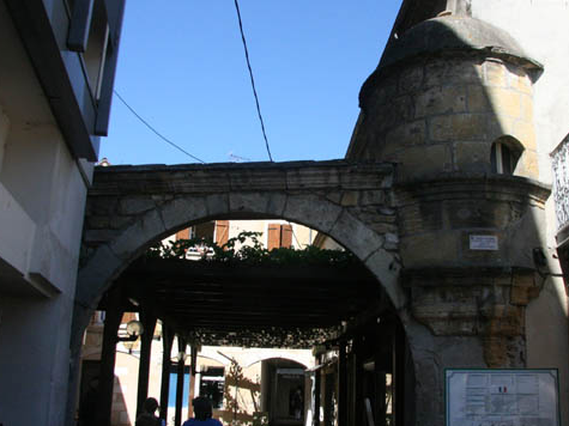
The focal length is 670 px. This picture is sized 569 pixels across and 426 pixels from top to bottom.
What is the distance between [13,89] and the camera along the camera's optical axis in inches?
227

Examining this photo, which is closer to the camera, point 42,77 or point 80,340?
point 42,77

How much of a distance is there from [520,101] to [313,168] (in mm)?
2411

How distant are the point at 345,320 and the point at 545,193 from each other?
6646 mm

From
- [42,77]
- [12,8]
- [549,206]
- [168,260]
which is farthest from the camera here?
[168,260]

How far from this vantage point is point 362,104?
8.30 metres

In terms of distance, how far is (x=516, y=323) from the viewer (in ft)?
21.0

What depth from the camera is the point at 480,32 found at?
7.26m

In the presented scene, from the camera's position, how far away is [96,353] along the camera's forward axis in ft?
72.5

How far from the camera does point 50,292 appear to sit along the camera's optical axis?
641 cm

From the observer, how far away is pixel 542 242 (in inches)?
264

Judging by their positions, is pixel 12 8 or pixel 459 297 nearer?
pixel 12 8

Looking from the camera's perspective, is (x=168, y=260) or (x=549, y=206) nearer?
(x=549, y=206)

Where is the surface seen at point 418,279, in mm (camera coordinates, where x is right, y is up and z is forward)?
(1308, -648, 6467)

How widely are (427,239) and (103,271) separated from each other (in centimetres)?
336

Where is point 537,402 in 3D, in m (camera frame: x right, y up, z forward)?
(2.32, -1.74, 6.01)

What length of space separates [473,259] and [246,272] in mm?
3086

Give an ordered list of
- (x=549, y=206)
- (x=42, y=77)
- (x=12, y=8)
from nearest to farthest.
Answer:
(x=12, y=8) → (x=42, y=77) → (x=549, y=206)

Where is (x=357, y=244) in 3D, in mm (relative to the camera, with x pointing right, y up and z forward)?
(752, -326, 6857)

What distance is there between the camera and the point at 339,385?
16090 mm

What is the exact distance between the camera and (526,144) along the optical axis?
7.04 meters

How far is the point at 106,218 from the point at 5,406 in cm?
209

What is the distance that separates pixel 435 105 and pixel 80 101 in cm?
356
